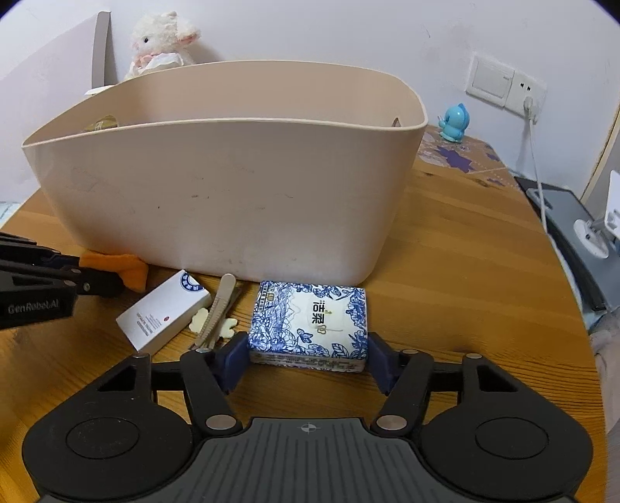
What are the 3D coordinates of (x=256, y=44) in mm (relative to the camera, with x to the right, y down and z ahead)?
(-93, -422, 409)

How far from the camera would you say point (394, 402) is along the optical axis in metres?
0.07

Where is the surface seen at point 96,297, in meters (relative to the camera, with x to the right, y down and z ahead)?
(-0.158, 0.019, 0.176)

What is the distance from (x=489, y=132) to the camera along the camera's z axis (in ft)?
1.42

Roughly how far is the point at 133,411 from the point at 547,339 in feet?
0.85

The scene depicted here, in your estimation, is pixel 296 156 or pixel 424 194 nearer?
pixel 296 156

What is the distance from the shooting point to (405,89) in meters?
0.18

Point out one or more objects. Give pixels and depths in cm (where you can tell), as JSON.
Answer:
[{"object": "white box", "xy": [165, 311], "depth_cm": 15.7}, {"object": "beige hair clip", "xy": [217, 309], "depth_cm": 16.6}, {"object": "blue-and-white tissue pack", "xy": [310, 321], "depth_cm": 13.9}, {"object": "plugged cable", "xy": [533, 143]}]

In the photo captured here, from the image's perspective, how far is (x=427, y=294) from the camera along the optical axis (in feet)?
0.64

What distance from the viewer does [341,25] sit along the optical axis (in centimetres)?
36.0

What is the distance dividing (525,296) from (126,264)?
12.23 inches

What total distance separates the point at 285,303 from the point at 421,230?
6.07 inches

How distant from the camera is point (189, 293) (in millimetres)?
167

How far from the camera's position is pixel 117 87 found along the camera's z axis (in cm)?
21.2

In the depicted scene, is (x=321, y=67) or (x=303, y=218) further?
(x=321, y=67)

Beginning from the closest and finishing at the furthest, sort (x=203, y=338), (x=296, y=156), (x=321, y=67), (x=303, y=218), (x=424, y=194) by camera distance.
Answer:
(x=296, y=156)
(x=303, y=218)
(x=203, y=338)
(x=321, y=67)
(x=424, y=194)

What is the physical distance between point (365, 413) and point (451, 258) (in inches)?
5.83

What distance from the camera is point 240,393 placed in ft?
0.47
